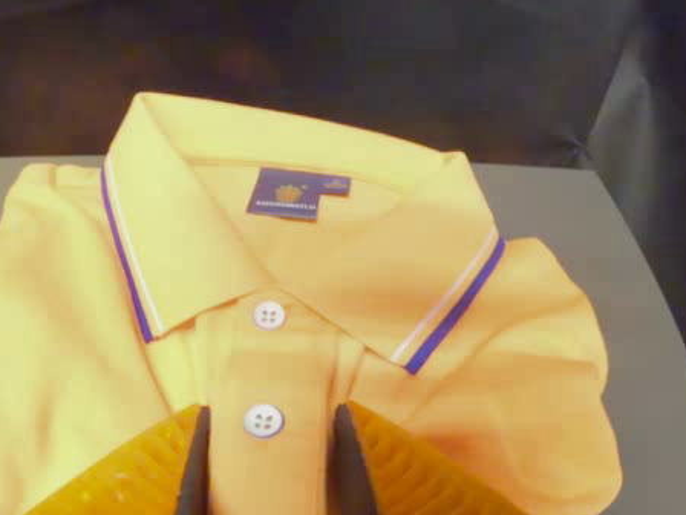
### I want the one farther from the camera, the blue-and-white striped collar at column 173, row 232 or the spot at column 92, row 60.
the spot at column 92, row 60

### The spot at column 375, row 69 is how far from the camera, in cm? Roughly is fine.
about 53 cm

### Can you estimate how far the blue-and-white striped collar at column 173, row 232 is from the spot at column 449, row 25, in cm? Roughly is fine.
about 45 cm

